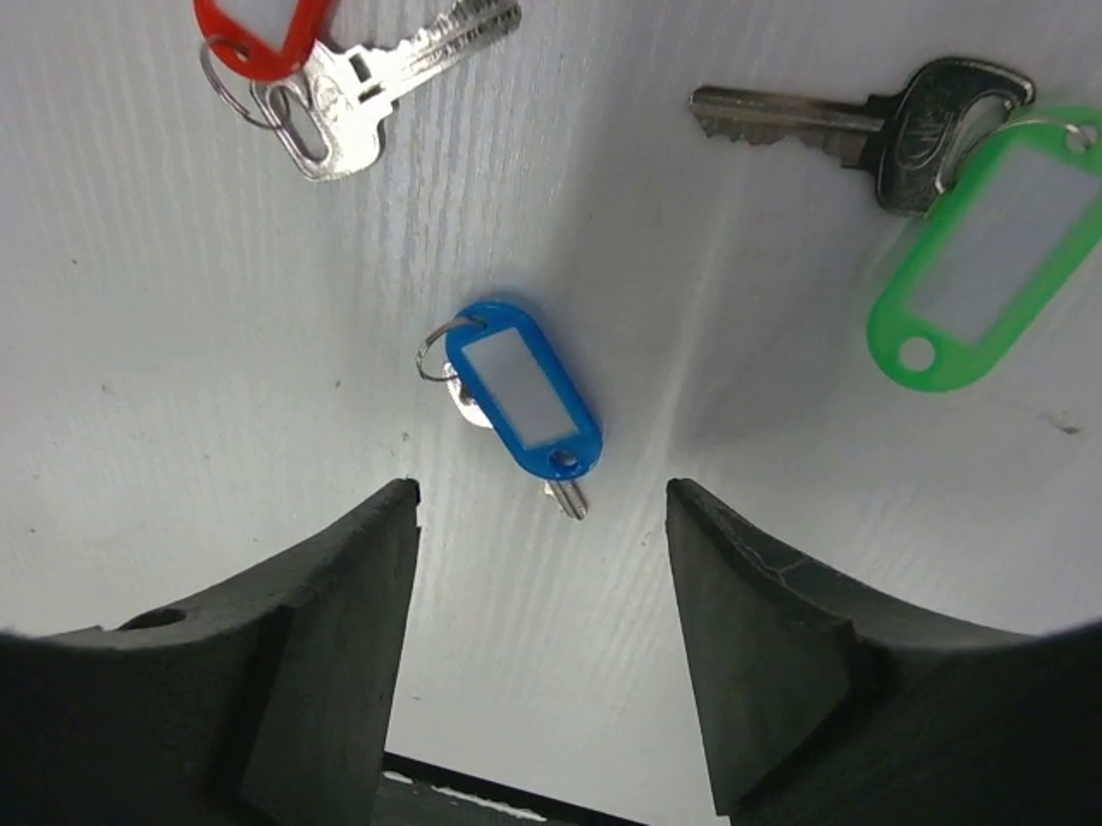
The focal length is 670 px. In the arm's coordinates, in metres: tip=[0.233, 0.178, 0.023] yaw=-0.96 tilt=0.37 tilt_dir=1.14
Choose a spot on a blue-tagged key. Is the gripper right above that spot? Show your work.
Blue-tagged key: at (507, 370)
Where the gripper would land: (550, 465)
Offset right in the image ≈ -0.010 m
Offset up in the image ≈ 0.022 m
Image right, in the arm's axes = (cos(yaw), sin(yaw)) = (cos(-0.96), sin(-0.96)) = (0.574, -0.819)
Image up, in the arm's axes = (-sin(yaw), cos(yaw)) = (0.819, 0.574)
Move = offset right · image right + offset up · image up = -0.010 · (0.574, -0.819) + 0.022 · (0.819, 0.574) = (0.012, 0.021) m
New position = tip + move = (0.233, 0.178) + (0.012, 0.021) = (0.245, 0.199) m
Length of the move = √(0.012² + 0.021²) = 0.024 m
Lined up (within 0.02 m)? 0.024 ≥ 0.02, so no
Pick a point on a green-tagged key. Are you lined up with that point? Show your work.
Green-tagged key: at (1016, 228)
Where the gripper would land: (550, 465)
Offset right in the image ≈ 0.077 m
Offset up in the image ≈ 0.062 m
Image right, in the arm's axes = (cos(yaw), sin(yaw)) = (cos(-0.96), sin(-0.96)) = (0.574, -0.819)
Image up, in the arm's axes = (-sin(yaw), cos(yaw)) = (0.819, 0.574)
Move = offset right · image right + offset up · image up = 0.077 · (0.574, -0.819) + 0.062 · (0.819, 0.574) = (0.095, -0.027) m
New position = tip + move = (0.233, 0.178) + (0.095, -0.027) = (0.328, 0.151) m
Length of the move = √(0.095² + (-0.027)²) = 0.099 m
Lined up (within 0.02 m)? 0.099 ≥ 0.02, so no
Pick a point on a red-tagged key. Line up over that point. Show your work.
Red-tagged key: at (262, 38)
Where the gripper would land: (550, 465)
Offset right in the image ≈ -0.053 m
Offset up in the image ≈ 0.087 m
Image right, in the arm's axes = (cos(yaw), sin(yaw)) = (cos(-0.96), sin(-0.96)) = (0.574, -0.819)
Image up, in the arm's axes = (-sin(yaw), cos(yaw)) = (0.819, 0.574)
Move = offset right · image right + offset up · image up = -0.053 · (0.574, -0.819) + 0.087 · (0.819, 0.574) = (0.041, 0.093) m
New position = tip + move = (0.233, 0.178) + (0.041, 0.093) = (0.274, 0.271) m
Length of the move = √(0.041² + 0.093²) = 0.102 m
Already lined up (within 0.02 m)? 0.102 ≥ 0.02, so no
